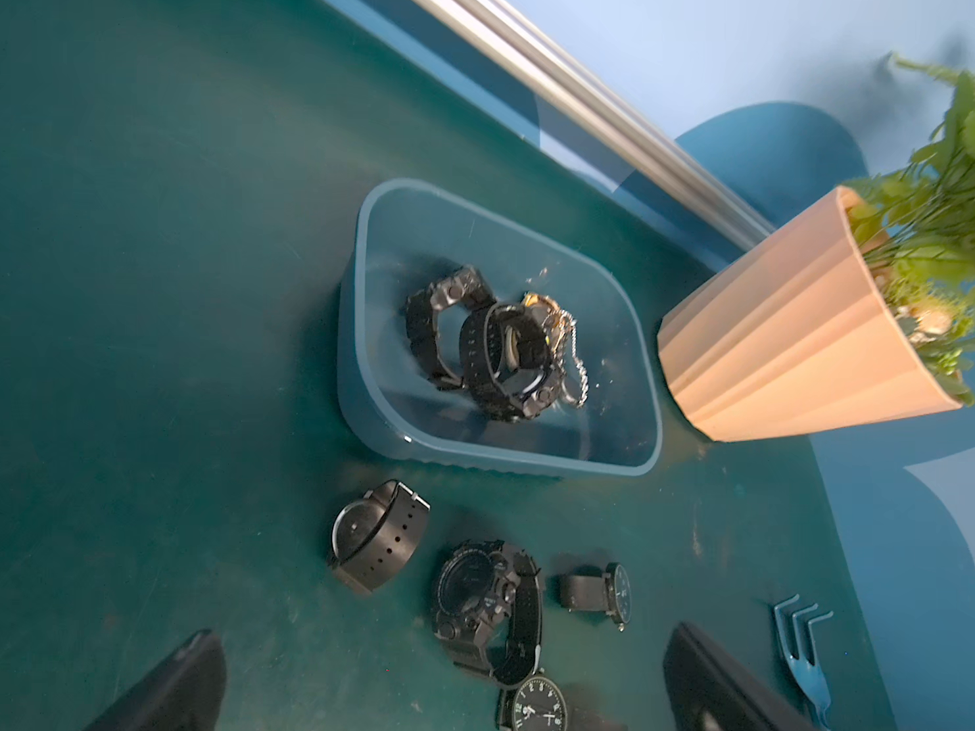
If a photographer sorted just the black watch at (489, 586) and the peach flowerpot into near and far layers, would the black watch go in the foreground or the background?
the foreground
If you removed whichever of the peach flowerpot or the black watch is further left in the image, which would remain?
the peach flowerpot
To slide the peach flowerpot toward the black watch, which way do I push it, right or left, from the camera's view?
left
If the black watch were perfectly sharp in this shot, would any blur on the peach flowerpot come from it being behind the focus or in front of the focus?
behind the focus
